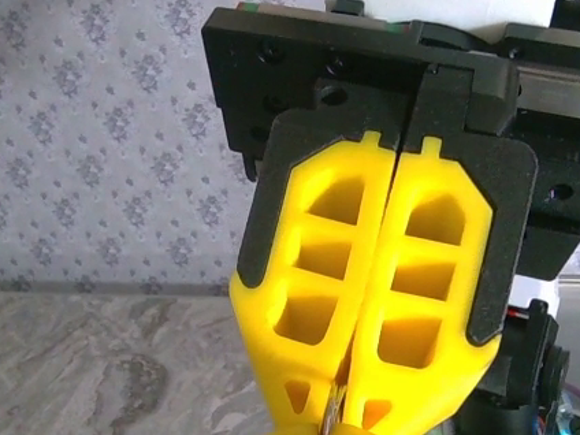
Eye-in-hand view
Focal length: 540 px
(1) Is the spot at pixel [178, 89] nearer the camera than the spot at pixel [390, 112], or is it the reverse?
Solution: The spot at pixel [390, 112]
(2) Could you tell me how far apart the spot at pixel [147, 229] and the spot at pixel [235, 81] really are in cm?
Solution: 71.3 cm
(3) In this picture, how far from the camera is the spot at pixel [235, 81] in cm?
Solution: 13.3 cm
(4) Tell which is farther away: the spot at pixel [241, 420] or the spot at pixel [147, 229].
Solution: The spot at pixel [147, 229]
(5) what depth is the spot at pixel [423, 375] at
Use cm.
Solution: 9.3 cm
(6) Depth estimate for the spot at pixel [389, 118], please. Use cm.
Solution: 11.2 cm
